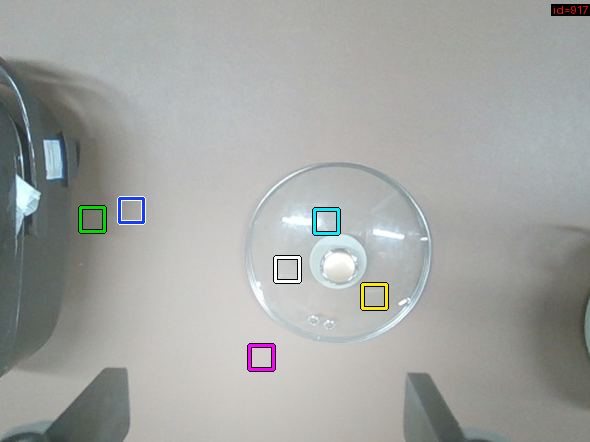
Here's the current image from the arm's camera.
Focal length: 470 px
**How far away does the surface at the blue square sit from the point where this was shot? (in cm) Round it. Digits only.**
62

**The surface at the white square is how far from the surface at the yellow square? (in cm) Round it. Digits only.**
12

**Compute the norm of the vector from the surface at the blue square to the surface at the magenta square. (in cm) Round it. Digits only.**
26

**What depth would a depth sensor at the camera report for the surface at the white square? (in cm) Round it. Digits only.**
62

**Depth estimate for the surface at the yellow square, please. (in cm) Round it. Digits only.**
62

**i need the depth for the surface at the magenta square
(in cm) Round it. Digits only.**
64

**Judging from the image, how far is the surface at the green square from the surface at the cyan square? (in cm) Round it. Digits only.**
31

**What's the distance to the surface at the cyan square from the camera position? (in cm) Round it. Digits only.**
61

